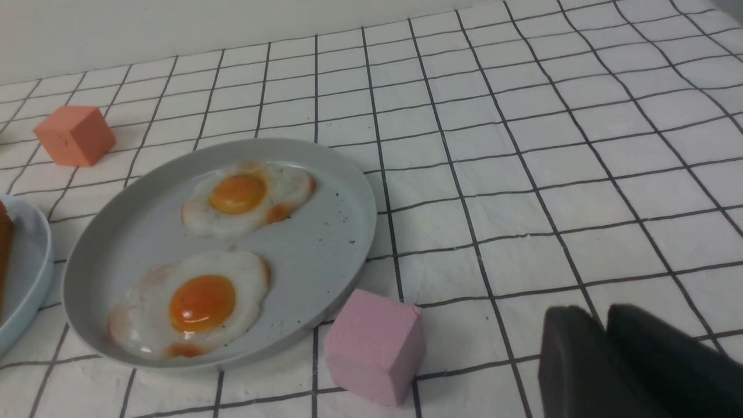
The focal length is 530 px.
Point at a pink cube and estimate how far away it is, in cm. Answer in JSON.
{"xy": [375, 341], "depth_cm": 22.9}
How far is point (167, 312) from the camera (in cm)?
29.3
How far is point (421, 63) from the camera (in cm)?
47.4
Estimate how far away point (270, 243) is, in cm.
32.9
